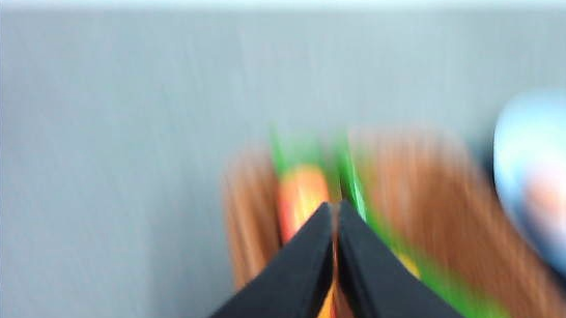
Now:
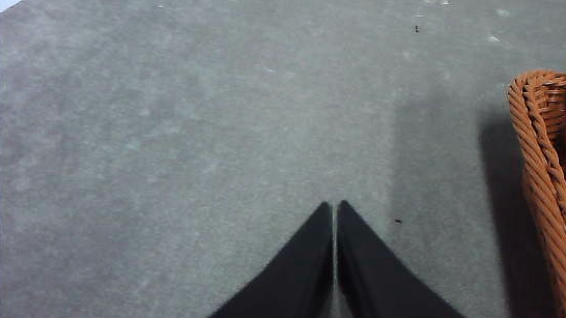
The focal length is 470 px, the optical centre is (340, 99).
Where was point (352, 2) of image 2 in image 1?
[107, 110]
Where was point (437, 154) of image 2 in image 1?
[195, 265]
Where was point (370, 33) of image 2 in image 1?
[127, 144]
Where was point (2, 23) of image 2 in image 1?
out of view
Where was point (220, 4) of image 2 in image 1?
out of view
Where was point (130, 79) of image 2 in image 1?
out of view
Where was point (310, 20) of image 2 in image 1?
[61, 146]
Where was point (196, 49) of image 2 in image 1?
out of view
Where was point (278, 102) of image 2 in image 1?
[30, 263]
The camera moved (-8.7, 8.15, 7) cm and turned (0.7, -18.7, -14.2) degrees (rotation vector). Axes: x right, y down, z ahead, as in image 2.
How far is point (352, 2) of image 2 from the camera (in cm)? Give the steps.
Same point in image 1: (107, 110)
Lens distortion: small
Without the rotation = (107, 110) rotated by (-0.7, 18.7, 14.2) degrees = (279, 80)
Disparity in y = 80 - 2 = 78 px
Pixels from centre = 80 - 99 = -19 px
Depth = (focal length · move down - pixels from centre · move ahead) / disparity = (470 · 8.15 - (-19) · 7) / 78 = (3830.5 - (-133)) / 78 = 3963.5 / 78 = 50.8 cm
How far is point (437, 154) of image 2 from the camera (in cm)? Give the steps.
Same point in image 1: (195, 265)
Lens distortion: small
Without the rotation = (195, 265) rotated by (-0.7, 18.7, 14.2) degrees = (316, 242)
Disparity in x = 316 - 437 = -121 px
Pixels from centre = 316 - 340 = -24 px
Depth = (focal length · move right - pixels from centre · move ahead) / disparity = (470 · (-8.7) - (-24) · 7) / (-121) = (-4089 - (-168)) / (-121) = -3921 / (-121) = 32.4 cm
